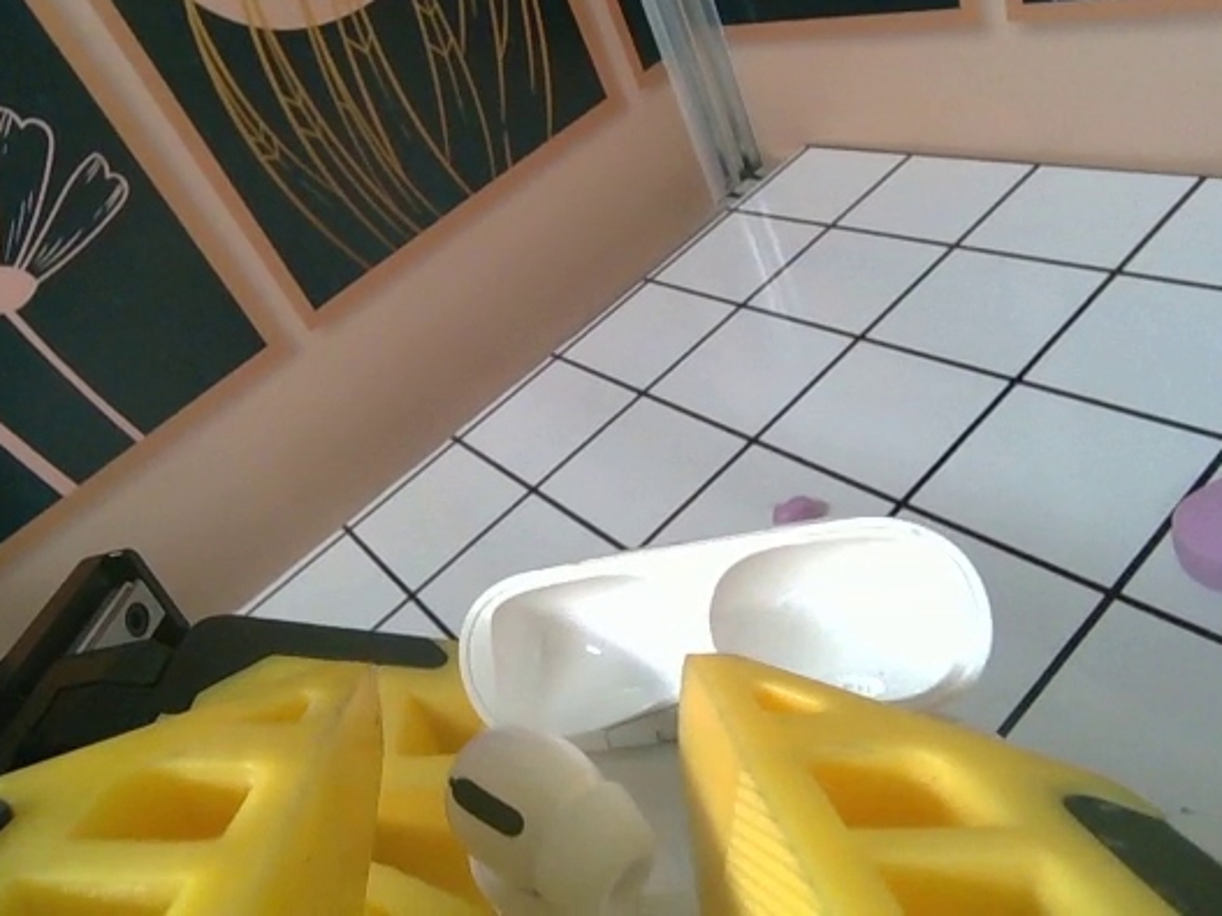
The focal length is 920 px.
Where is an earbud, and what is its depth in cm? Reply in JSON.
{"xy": [566, 845], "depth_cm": 9.0}
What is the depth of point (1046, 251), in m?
0.551
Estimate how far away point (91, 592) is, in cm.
15.8
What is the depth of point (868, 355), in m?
0.547
